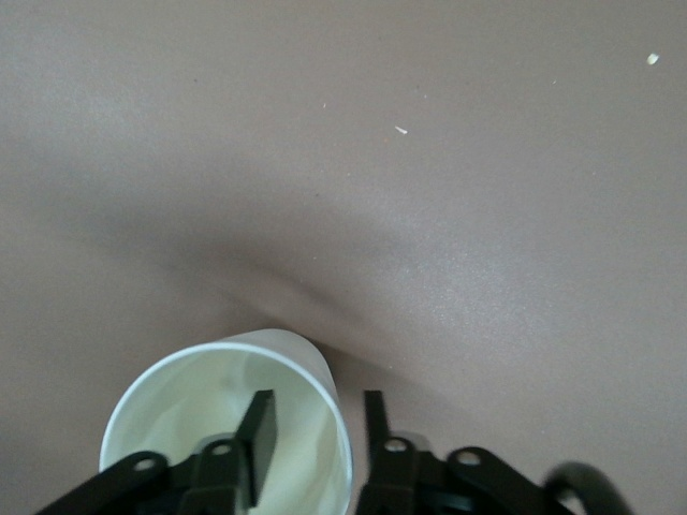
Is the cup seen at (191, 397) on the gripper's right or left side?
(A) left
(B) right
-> (A)
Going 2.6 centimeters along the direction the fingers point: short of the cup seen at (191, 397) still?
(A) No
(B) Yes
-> (A)
